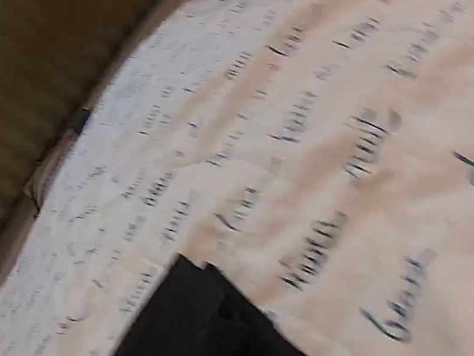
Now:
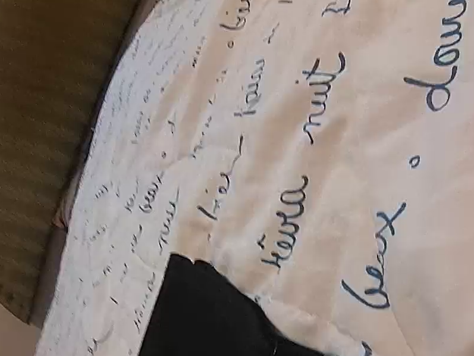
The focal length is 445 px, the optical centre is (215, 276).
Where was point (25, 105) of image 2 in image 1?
[23, 67]
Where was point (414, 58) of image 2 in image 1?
[467, 138]
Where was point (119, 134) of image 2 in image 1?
[125, 121]
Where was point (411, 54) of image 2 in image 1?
[465, 134]
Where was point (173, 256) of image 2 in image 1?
[185, 254]
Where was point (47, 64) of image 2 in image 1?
[55, 32]
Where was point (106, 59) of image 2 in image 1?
[113, 42]
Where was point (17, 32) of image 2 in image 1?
out of view
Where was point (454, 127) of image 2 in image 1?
out of view
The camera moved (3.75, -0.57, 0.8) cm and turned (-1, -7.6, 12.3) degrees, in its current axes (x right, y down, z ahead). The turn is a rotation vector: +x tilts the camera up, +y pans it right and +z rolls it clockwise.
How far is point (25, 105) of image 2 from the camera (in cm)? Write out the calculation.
Match in image 1: (23, 67)
Lens distortion: too large to triangulate
Depth ≈ 128.2 cm
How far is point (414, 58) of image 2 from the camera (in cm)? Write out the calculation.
Match in image 1: (467, 138)
Lens distortion: too large to triangulate
Depth ≈ 13.0 cm
